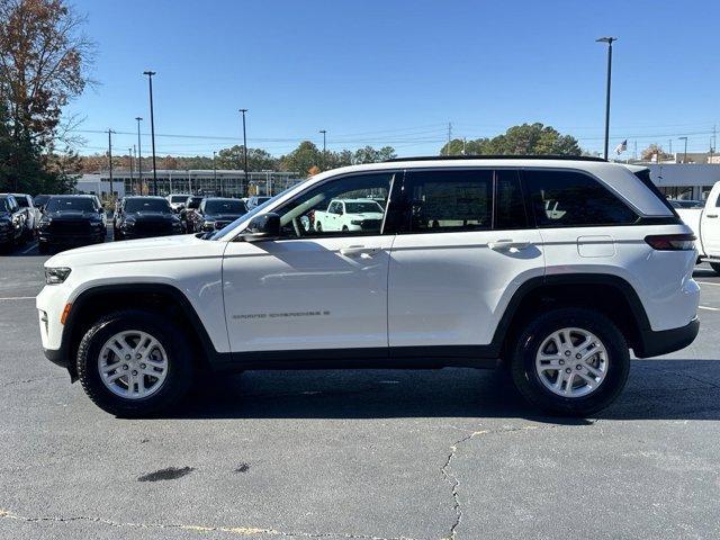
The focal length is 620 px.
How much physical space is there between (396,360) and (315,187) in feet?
4.87

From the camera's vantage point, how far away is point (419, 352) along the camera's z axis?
4805mm

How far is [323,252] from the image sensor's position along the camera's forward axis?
15.3 feet

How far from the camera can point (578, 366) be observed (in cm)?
482

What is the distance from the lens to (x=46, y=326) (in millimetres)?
4891

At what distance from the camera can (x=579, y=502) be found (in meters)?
3.52

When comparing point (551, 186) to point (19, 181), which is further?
point (19, 181)

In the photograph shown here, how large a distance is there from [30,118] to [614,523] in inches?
1740

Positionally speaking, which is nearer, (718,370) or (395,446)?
(395,446)

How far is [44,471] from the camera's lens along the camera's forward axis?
396 centimetres

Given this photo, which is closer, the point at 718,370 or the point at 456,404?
the point at 456,404

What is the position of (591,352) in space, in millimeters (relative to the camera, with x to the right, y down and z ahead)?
(1780, 637, 4793)

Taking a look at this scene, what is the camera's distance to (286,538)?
3.18 meters

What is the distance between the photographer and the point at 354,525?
3291 mm

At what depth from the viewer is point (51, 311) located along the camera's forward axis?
189 inches

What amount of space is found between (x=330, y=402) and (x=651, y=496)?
2.60m

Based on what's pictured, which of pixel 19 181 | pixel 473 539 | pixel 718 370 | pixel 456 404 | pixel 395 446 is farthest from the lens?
pixel 19 181

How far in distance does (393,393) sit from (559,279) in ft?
5.92

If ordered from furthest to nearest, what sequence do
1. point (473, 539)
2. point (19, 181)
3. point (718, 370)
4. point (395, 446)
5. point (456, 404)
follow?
point (19, 181), point (718, 370), point (456, 404), point (395, 446), point (473, 539)

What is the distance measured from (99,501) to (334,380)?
271 centimetres

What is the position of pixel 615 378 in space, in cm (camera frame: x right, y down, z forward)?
(196, 83, 477)

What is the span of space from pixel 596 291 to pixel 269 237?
2585mm

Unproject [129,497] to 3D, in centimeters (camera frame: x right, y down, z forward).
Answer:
(-134, 132, 362)
